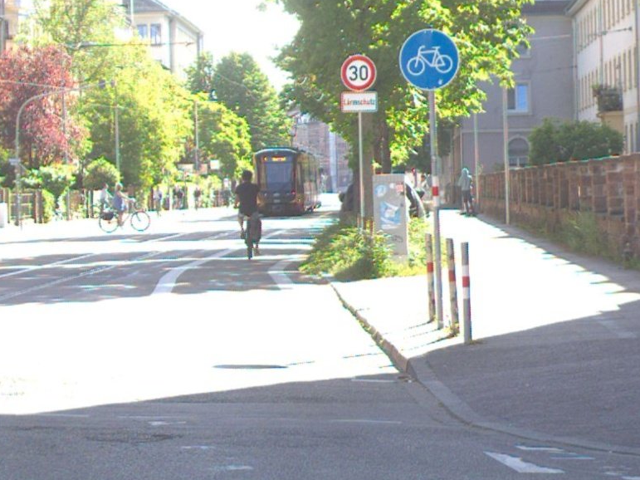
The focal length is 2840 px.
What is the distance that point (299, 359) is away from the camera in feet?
84.4

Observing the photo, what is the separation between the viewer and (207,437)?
17.6m

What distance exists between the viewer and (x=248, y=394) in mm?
21319

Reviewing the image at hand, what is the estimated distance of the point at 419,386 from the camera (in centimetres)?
2269

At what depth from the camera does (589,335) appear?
25.4m

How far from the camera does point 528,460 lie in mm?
16226

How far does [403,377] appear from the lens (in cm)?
2362

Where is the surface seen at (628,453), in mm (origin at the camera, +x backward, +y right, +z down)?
(-16733, 1822, 1250)

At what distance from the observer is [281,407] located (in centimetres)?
1985

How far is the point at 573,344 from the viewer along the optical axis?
24.4 meters
